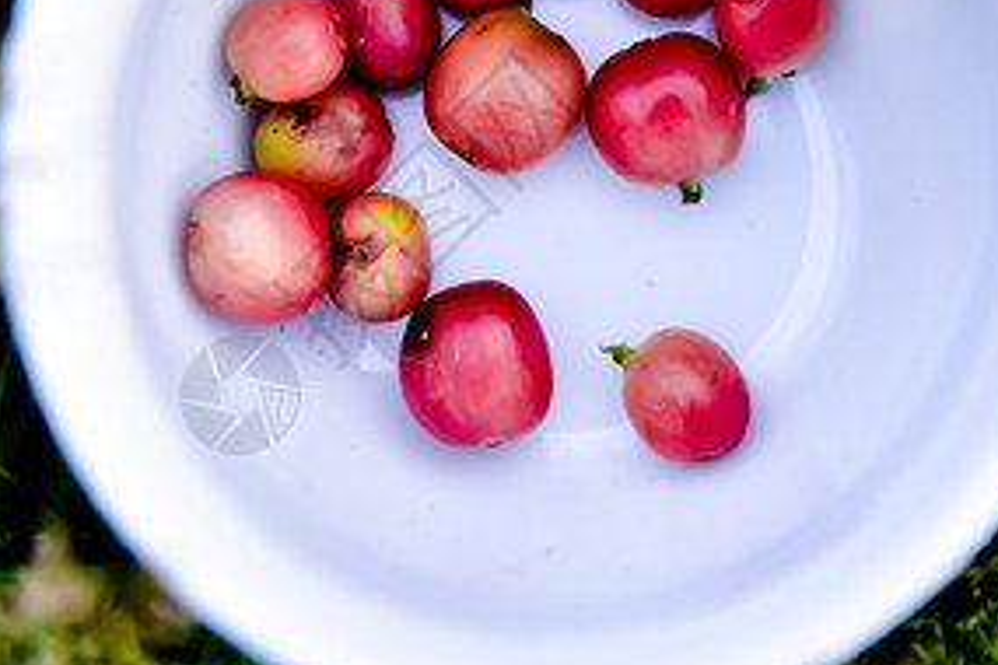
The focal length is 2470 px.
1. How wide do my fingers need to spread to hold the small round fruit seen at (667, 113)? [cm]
1.4 cm
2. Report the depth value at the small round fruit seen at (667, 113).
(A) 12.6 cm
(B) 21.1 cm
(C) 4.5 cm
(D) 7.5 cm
B
